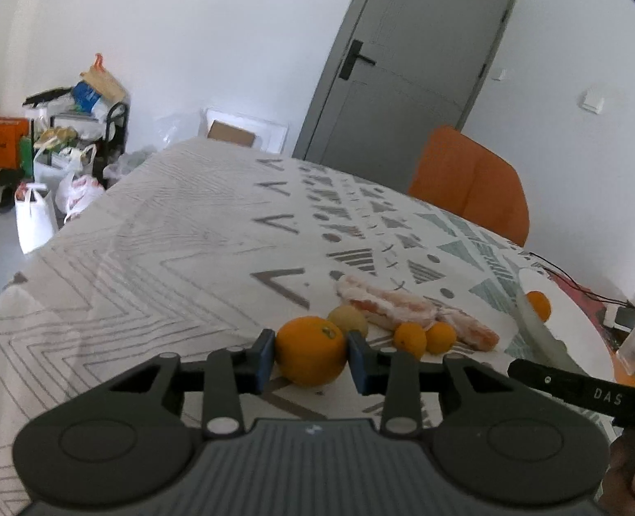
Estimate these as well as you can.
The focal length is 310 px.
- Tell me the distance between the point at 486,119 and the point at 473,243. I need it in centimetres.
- roughly 137.9 centimetres
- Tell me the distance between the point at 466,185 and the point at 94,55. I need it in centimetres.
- roughly 196.4 centimetres
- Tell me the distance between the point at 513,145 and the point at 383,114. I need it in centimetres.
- roughly 72.3 centimetres
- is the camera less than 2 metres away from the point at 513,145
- yes
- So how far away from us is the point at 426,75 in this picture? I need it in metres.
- roughly 1.398 metres
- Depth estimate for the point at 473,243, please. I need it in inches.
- roughly 17.6 inches
